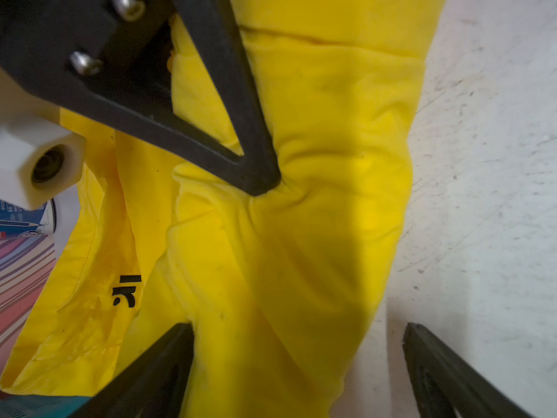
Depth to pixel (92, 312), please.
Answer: approx. 23.7 cm
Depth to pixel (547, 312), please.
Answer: approx. 8.2 cm
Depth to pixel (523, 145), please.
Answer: approx. 8.2 cm
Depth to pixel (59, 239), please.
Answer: approx. 40.6 cm
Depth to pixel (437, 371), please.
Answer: approx. 7.2 cm
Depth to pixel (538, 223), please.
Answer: approx. 8.2 cm
